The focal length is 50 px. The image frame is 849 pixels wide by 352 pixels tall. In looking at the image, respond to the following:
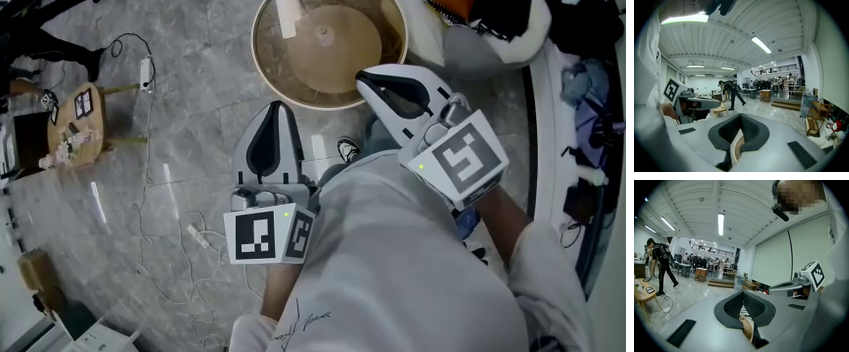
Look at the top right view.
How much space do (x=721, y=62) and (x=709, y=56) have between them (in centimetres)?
105.5

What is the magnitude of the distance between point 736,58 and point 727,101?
294.4 cm

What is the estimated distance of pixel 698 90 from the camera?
4.42 meters

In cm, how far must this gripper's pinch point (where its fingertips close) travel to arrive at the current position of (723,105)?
182.7

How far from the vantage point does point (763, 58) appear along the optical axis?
2920 mm

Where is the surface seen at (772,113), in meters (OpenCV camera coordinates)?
(1.229, 1.031, 1.671)

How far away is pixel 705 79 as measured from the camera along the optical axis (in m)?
4.67

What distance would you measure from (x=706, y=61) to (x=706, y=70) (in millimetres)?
1860

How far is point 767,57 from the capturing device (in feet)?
8.76

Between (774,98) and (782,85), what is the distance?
8.450 ft

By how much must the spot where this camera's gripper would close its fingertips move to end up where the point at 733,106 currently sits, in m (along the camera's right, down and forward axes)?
(-0.377, 0.863, 2.159)

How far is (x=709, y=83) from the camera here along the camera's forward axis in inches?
190.37

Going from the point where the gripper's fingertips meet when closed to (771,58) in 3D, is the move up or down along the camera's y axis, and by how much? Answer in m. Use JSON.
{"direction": "up", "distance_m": 1.880}

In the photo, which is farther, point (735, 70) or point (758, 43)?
point (735, 70)

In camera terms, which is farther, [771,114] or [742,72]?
[742,72]

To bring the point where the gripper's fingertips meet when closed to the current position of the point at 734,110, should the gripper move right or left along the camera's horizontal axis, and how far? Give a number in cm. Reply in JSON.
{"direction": "left", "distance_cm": 30.8}

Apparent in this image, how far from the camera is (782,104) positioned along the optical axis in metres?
2.07

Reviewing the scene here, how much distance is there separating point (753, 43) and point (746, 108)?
2919mm

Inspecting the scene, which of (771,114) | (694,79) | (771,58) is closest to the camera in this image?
(771,114)

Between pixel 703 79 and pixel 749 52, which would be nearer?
pixel 749 52

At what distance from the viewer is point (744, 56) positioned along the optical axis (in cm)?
267.0

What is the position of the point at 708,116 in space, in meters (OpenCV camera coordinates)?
(-1.306, 1.147, 1.609)

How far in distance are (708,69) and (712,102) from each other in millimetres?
4638

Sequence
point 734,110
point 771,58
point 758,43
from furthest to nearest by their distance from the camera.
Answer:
point 771,58
point 734,110
point 758,43

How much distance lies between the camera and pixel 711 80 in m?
4.90

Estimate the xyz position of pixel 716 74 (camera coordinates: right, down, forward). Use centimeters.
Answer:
(-262.9, -133.2, 493.2)

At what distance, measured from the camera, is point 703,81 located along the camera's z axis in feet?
15.04
